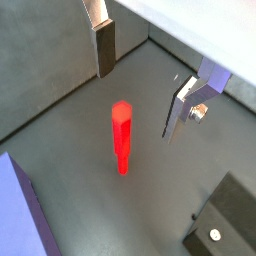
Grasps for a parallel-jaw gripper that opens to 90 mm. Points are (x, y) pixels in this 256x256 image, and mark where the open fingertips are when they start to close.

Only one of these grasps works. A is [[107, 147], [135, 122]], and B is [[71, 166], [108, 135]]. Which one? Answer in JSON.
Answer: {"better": "A", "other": "finger_hits_object"}

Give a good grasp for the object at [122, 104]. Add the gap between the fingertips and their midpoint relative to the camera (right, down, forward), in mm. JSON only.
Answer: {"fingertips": [[104, 135], [139, 133]], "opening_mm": 42, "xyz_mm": [-4, 5, 187]}

